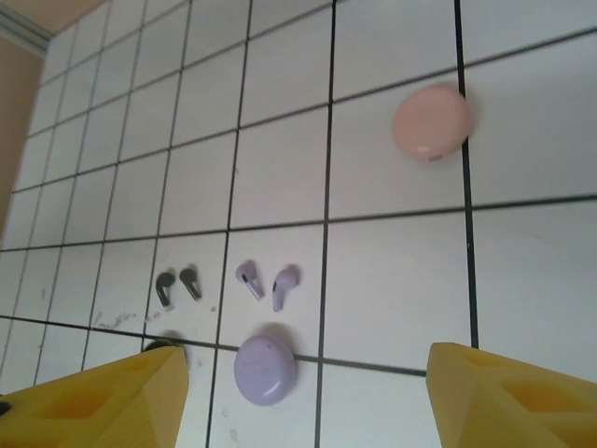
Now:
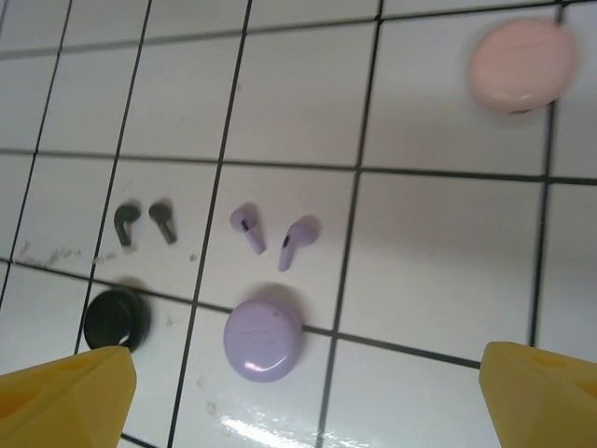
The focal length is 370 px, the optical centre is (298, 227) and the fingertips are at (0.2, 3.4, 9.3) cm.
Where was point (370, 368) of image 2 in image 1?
[349, 386]
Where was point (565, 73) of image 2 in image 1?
[460, 124]
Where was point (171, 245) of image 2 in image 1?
[197, 301]
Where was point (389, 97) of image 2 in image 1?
[343, 162]
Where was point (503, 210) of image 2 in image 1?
[438, 238]
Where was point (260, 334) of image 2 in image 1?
[258, 364]
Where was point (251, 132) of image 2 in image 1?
[248, 204]
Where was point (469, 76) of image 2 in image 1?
[395, 136]
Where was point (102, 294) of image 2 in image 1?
[151, 344]
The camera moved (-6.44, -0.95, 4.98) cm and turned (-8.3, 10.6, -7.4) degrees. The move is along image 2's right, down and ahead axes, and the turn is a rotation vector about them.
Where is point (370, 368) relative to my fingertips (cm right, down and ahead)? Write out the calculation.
Match in image 1: (349, 386)
Lens distortion: small
Without the rotation = (349, 386) rotated by (8.3, -10.6, 7.4) degrees = (263, 326)
Disparity in x = 263 − 370 = -107 px
Pixels from centre = 263 − 298 = -35 px
Depth = (focal length × move right − pixels from centre × move ahead) / disparity = (370 × (-6.44) − (-35) × 4.98) / (-107) = (-2382.8 − (-174.3)) / (-107) = -2208.5 / (-107) = 20.6 cm
Right of the camera = (x − centre x) × depth / focal length = (370 − 298) × 20.6 / 370 = 4.0 cm
Down from the camera = (y − centre y) × depth / focal length = (368 − 227) × 20.6 / 370 = 7.9 cm
Offset = (right, down, depth) − fingertips = (4.0, 7.9, 20.6) − (0.2, 3.4, 9.3) = (3.8, 4.5, 11.3) cm
Between the fingers? no
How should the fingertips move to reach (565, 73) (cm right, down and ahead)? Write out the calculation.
Match in image 1: (460, 124)
Lens distortion: small
Without the rotation = (460, 124) rotated by (8.3, -10.6, 7.4) degrees = (404, 90)
Disparity in x = 404 − 565 = -161 px
Pixels from centre = 404 − 298 = 106 px
Depth = (focal length × move right − pixels from centre × move ahead) / disparity = (370 × (-6.44) − 106 × 4.98) / (-161) = (-2382.8 − 527.88) / (-161) = -2910.68 / (-161) = 18.1 cm
Right of the camera ≈ 13.3 cm
Down from the camera ≈ -7.7 cm
Offset = (right, down, depth) − fingertips = (13.3, -7.7, 18.1) − (0.2, 3.4, 9.3) = (13.1, -11.1, 8.8) cm
Between the fingers? no
